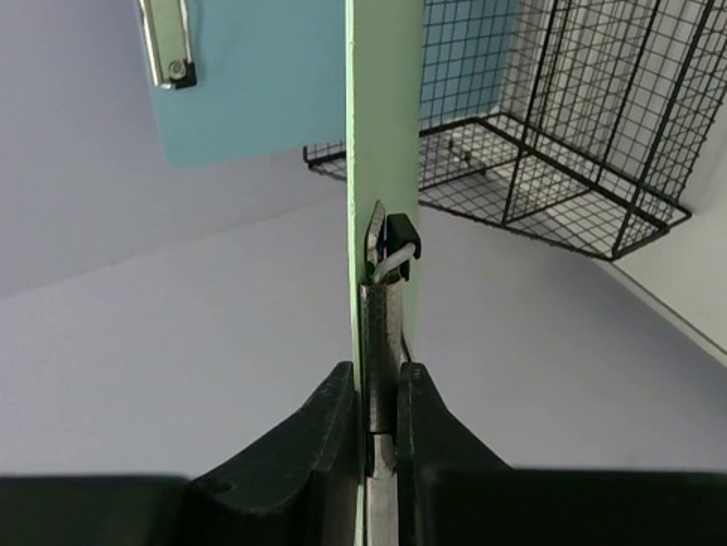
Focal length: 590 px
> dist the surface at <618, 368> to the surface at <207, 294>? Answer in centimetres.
About 37.8 cm
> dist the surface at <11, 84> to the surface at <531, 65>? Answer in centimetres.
About 42.9 cm
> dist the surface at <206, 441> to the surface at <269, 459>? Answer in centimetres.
About 36.9 cm
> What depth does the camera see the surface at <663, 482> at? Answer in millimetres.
About 32 mm
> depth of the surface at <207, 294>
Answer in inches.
About 20.9 in
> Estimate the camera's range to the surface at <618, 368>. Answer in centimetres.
About 51.6 cm
